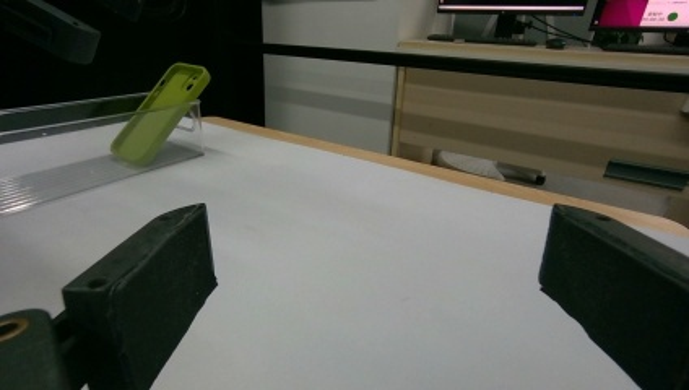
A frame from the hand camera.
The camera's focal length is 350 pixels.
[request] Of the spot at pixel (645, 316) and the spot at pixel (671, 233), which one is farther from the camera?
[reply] spot at pixel (671, 233)
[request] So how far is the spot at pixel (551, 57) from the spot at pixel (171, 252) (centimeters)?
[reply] 137.8
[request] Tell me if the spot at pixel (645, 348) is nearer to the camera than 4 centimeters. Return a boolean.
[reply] False
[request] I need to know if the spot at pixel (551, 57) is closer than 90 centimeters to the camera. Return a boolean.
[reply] False
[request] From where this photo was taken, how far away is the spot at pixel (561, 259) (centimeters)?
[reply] 8.0
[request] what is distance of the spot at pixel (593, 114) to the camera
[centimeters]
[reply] 116.0
